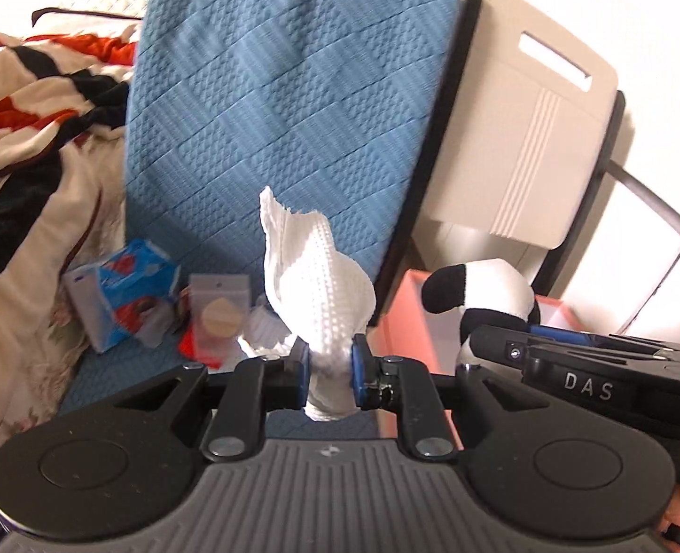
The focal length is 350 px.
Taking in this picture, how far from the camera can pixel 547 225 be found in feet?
1.77

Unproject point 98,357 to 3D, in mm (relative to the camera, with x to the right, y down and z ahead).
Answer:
(-311, 108, 378)

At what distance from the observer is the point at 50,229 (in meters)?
0.30

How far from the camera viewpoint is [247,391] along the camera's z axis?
0.08m

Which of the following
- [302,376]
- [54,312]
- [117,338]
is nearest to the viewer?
[302,376]

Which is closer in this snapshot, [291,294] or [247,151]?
[291,294]

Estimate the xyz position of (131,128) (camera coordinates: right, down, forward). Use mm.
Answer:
(-259, -183, 362)

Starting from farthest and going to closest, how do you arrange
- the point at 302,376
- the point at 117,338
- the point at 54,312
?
the point at 117,338 > the point at 54,312 > the point at 302,376

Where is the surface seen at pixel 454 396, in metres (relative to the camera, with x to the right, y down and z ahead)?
(0.032, 0.033, 0.091)

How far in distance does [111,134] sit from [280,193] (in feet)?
1.06

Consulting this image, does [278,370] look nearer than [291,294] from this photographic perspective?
Yes

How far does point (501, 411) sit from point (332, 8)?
0.41 m

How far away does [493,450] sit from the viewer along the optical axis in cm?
5.8

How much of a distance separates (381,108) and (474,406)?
1.264 ft

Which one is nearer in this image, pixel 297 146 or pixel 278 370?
pixel 278 370

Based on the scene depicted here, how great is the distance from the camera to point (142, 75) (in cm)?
32.7

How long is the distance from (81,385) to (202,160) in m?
0.32

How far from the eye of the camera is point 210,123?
0.38 metres

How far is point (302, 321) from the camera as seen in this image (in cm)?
13.9

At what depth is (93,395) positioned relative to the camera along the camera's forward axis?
13.31 inches

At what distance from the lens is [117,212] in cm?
43.5

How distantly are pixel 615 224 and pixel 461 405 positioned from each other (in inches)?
27.95

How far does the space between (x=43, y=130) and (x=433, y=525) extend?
56.8cm
